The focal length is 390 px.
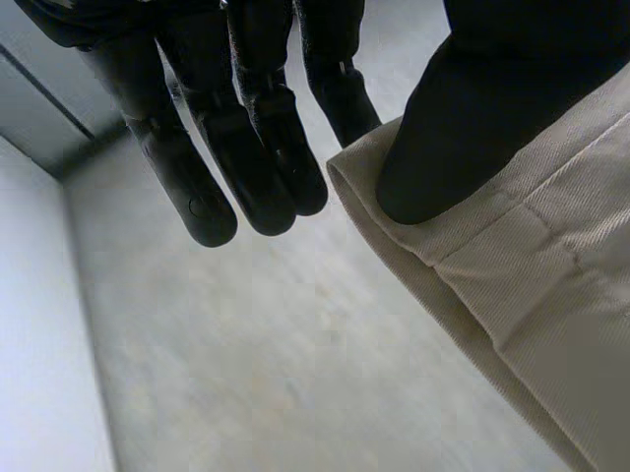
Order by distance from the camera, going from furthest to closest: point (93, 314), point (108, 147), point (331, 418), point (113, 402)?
1. point (108, 147)
2. point (93, 314)
3. point (113, 402)
4. point (331, 418)

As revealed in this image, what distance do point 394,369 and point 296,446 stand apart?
174 millimetres

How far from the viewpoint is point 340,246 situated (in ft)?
2.32

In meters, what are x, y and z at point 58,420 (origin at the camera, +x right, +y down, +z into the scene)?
(-0.389, 0.274, 0.579)

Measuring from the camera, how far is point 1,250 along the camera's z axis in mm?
723

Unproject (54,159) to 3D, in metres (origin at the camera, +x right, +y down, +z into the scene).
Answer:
(-0.779, -0.238, 1.142)

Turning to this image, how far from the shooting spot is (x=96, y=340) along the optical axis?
76.9 centimetres

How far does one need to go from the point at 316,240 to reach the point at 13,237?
2.041ft

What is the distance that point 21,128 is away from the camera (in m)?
1.05

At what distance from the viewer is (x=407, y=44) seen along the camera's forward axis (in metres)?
1.02

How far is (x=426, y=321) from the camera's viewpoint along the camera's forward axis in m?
0.58

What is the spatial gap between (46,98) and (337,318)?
3.327 ft

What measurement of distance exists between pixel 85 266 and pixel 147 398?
0.42m

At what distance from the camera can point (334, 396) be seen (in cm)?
55.7

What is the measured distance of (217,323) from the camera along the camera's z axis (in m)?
0.70

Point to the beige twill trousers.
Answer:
(552, 295)

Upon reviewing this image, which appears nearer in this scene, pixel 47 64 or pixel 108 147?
pixel 47 64

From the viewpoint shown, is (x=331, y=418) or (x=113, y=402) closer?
(x=331, y=418)
